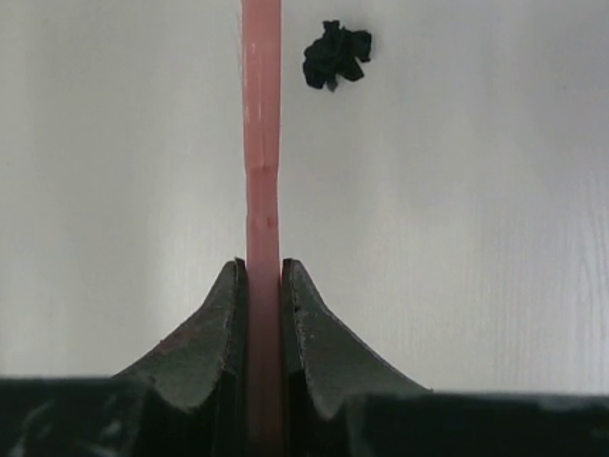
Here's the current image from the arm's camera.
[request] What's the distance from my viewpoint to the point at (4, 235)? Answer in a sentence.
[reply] The z-distance from the camera to the point at (4, 235) is 20.6 inches.
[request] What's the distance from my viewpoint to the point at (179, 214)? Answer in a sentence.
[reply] The z-distance from the camera to the point at (179, 214) is 18.2 inches.
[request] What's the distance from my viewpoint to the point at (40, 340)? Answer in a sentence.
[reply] The z-distance from the camera to the point at (40, 340) is 20.2 inches.
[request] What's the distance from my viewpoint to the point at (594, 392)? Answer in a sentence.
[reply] The z-distance from the camera to the point at (594, 392) is 14.6 inches.
